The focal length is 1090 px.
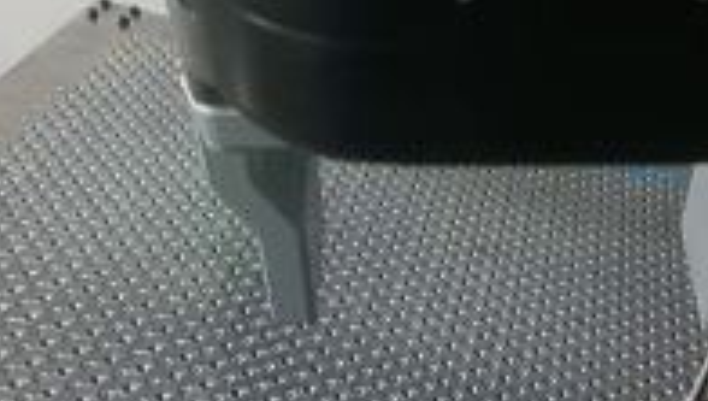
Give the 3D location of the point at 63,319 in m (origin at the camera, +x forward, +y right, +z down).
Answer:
(0.709, -0.184, 0.076)

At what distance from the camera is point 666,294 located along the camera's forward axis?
84.3 centimetres

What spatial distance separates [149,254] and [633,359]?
35.0 centimetres

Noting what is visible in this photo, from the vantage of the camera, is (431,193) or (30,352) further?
(431,193)

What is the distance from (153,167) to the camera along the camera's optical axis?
87.7 centimetres

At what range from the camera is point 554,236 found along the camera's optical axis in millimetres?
891

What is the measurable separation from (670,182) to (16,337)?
1.971 feet

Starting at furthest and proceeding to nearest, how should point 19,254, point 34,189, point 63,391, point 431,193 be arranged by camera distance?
point 431,193 → point 34,189 → point 19,254 → point 63,391

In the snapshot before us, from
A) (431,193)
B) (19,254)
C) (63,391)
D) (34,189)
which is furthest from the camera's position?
(431,193)

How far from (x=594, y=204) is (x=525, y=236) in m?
0.097

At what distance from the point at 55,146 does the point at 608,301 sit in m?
0.446

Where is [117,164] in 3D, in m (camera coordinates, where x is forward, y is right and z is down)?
(0.875, -0.184, -0.028)

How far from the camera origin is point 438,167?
0.953m

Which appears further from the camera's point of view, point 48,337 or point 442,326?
point 442,326

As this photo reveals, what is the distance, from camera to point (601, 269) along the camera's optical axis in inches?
33.81

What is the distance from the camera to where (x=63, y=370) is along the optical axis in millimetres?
667

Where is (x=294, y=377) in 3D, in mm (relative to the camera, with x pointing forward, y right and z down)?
(693, -38, 112)

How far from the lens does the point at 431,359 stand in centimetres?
72.9

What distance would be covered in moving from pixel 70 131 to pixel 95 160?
0.150ft

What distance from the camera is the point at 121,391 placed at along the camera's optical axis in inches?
25.99

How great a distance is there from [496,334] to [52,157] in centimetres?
37.0

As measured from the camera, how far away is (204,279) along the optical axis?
76.6cm

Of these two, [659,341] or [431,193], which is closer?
[659,341]
